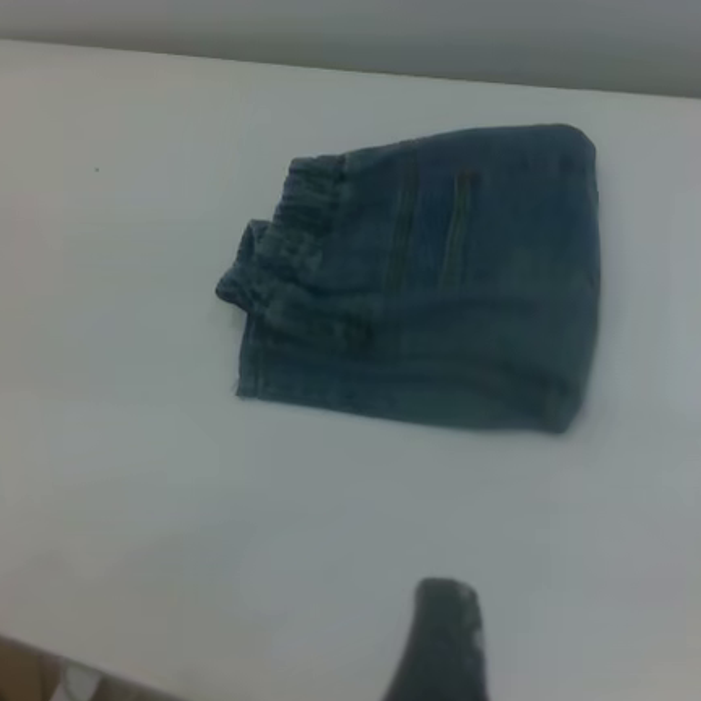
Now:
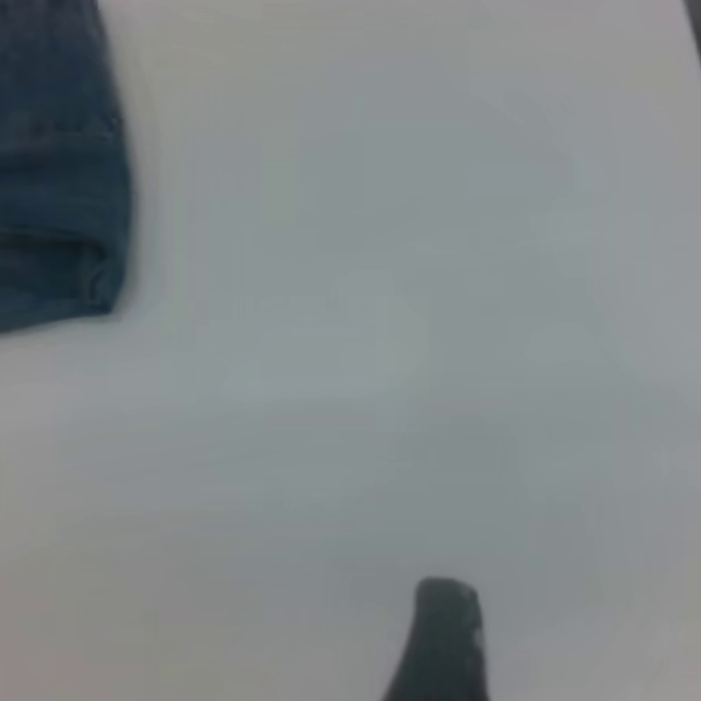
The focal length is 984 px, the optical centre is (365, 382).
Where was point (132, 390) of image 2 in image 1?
[568, 502]
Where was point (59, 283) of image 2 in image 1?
[528, 402]
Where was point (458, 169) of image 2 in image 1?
out of view
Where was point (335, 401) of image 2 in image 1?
out of view
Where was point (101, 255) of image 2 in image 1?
[565, 387]
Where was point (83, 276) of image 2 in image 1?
[548, 401]
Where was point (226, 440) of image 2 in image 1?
[637, 565]
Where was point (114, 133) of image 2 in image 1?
[593, 287]
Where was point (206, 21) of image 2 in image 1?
[686, 193]
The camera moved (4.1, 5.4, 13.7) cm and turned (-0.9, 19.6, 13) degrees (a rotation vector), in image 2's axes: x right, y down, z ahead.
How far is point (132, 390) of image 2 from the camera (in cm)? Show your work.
In image 1: (568, 502)
Lens distortion: small
With the camera's turn undone = (568, 502) rotated by (0.9, -19.6, -13) degrees = (250, 475)
Shift in x = 250 − 132 = 118 px
Pixels from centre = 250 − 365 = -115 px
Depth = (focal length × move right − pixels from centre × move ahead) ÷ shift = (984 × 4.1 − (-115) × 13.7) ÷ 118 = (4034.4 − (-1575.5)) ÷ 118 = 5609.9 ÷ 118 = 47.5 cm
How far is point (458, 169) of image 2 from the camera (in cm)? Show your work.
In image 1: out of view, so can't triangulate
Depth by eye ≈ 53.8 cm
